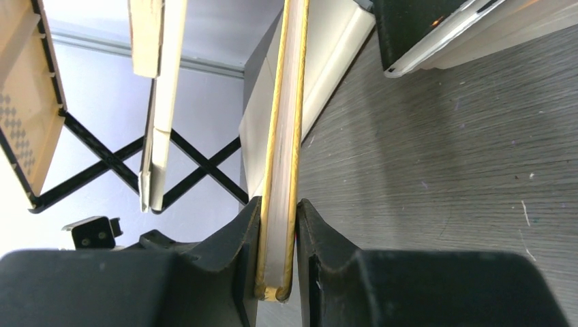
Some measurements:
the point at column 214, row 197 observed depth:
88.7 centimetres.
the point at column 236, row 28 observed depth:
76.1 centimetres.
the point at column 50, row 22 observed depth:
75.4 centimetres.
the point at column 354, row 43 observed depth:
35.1 centimetres.
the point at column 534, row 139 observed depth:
18.9 centimetres.
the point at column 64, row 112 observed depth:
62.4 centimetres.
